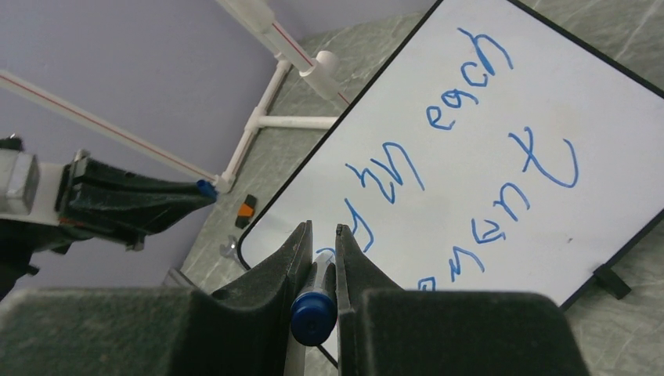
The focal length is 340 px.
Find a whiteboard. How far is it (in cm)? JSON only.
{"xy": [496, 110], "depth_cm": 34.5}
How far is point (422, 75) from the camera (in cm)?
36.7
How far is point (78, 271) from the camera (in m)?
0.709
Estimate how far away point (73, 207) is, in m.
0.303
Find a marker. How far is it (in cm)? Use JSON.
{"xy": [314, 305], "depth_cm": 8.3}
